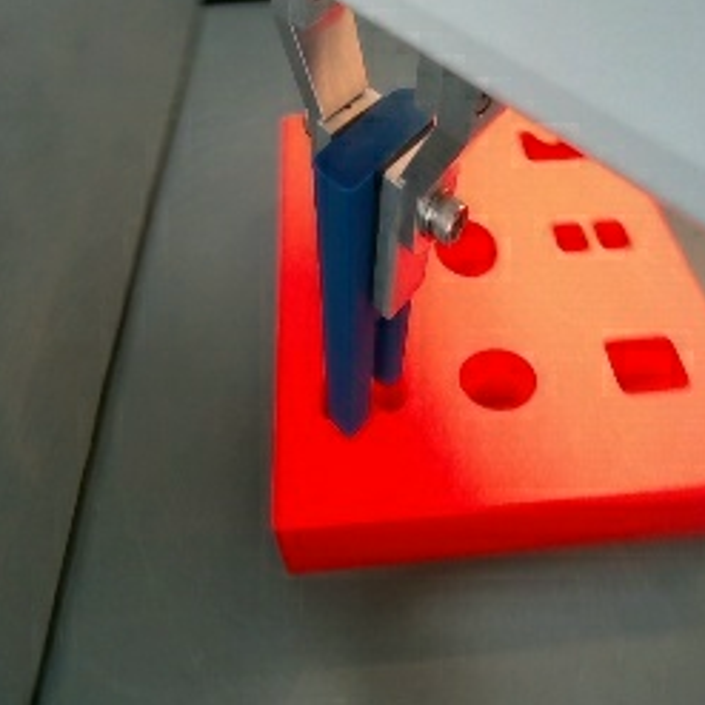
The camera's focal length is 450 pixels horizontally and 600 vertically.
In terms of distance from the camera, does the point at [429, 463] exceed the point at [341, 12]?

yes

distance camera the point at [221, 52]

approx. 46.0 centimetres

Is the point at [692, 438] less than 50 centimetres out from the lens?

yes

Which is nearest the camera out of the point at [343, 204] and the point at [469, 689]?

the point at [343, 204]

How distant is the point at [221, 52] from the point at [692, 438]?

approx. 46.8 centimetres

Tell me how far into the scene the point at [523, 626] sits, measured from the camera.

approx. 21.4 centimetres

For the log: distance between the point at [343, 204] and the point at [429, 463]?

approx. 11.2 centimetres

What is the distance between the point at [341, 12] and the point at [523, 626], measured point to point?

approx. 21.0 centimetres

